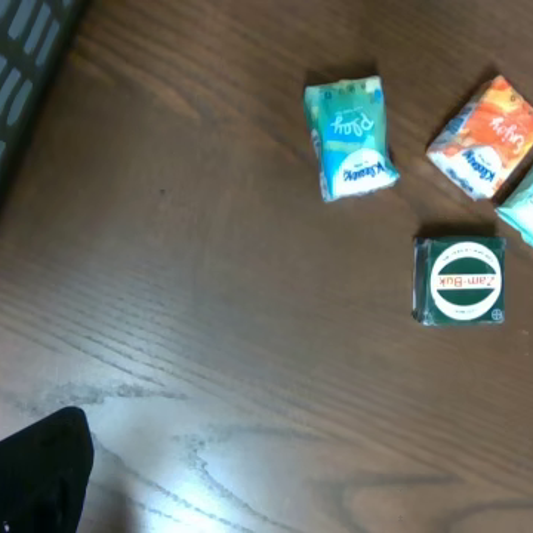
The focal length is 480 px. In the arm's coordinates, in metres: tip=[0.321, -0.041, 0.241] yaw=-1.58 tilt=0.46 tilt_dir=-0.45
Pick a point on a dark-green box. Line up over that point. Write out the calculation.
Dark-green box: at (458, 261)
Going straight down, the gripper lands at: (244, 299)
Gap right in the image ≈ 0.148 m
Gap up in the image ≈ 0.029 m
Image right, in the arm's axes = (cos(yaw), sin(yaw)) = (cos(-1.58), sin(-1.58)) = (-0.009, -1.000)
Image up, in the arm's axes = (-sin(yaw), cos(yaw)) = (1.000, -0.009)
Move = gap right × image right + gap up × image up = 0.148 × (-0.009, -1.000) + 0.029 × (1.000, -0.009) = (0.028, -0.148) m
Target = tip + move = (0.321, -0.041) + (0.028, -0.148) = (0.349, -0.189) m
Distance to move = √(0.028² + (-0.148)²) = 0.151 m
Lined up before the move (within 0.02 m)? 0.151 ≥ 0.02, so no
